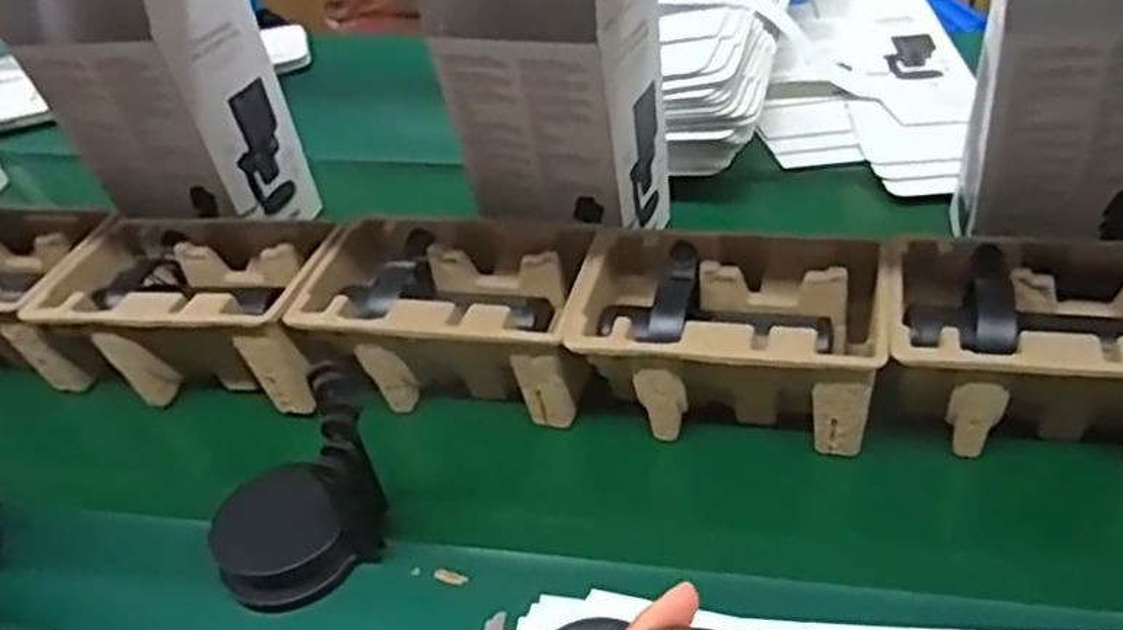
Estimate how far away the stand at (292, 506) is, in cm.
60.4
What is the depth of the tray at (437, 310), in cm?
73.8
